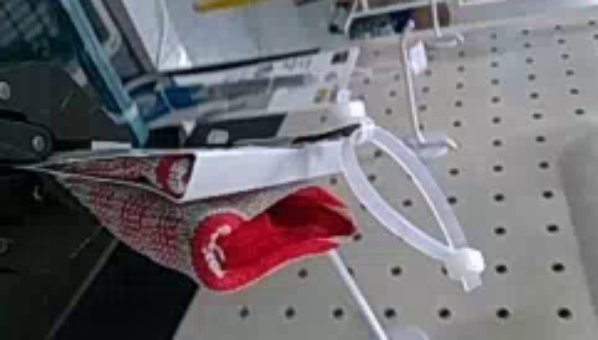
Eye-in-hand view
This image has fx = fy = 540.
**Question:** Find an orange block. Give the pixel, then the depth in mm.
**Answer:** This image doesn't seem to have an orange block in it.

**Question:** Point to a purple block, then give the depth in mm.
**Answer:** I don't see a purple block.

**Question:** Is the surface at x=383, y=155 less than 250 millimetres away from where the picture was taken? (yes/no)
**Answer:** no

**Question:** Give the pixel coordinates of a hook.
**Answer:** x=358, y=299

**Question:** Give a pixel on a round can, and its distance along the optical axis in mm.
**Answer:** I can't answer that: there isn't a round can in the photo.

